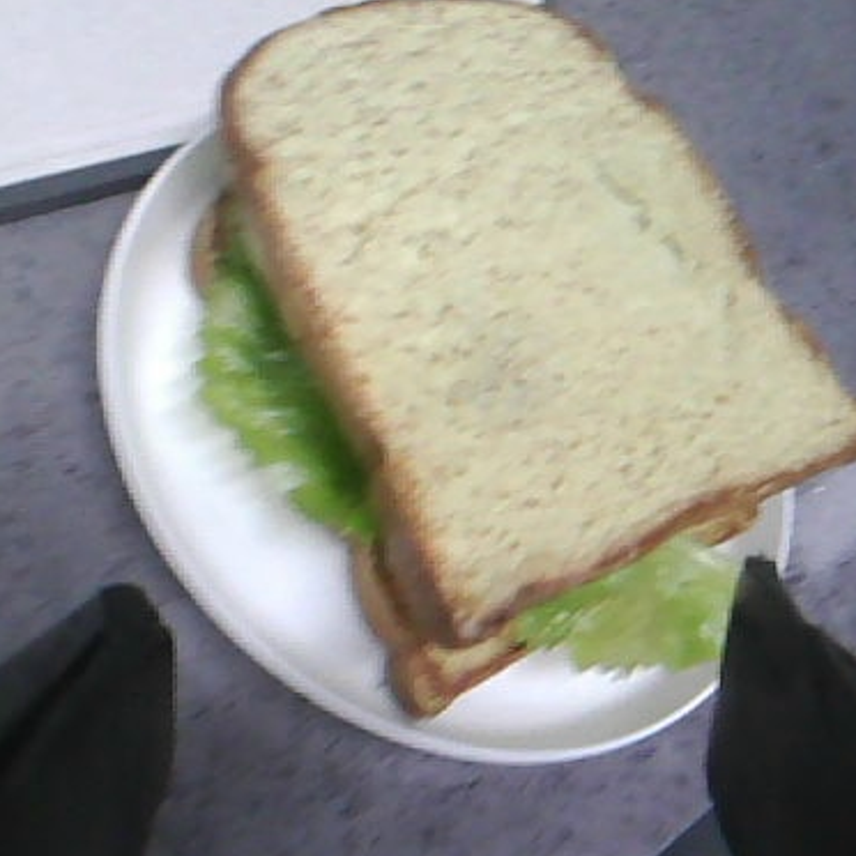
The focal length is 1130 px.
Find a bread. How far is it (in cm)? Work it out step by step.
Location: (560, 367)
Edges: (396, 1), (650, 545)
Size in the image = sqrt((650 - 396)**2 + (545 - 1)**2) = 600 px
Actual size ~ 13.3 cm
Distance from the camera = focal length * actual size / size in the image = 1130 * 13.3 / 600 = 25.0 cm
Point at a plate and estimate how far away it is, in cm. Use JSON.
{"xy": [265, 569], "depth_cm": 25.4}
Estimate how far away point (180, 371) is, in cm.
26.3
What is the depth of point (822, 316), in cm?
37.2
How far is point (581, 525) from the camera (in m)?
0.222
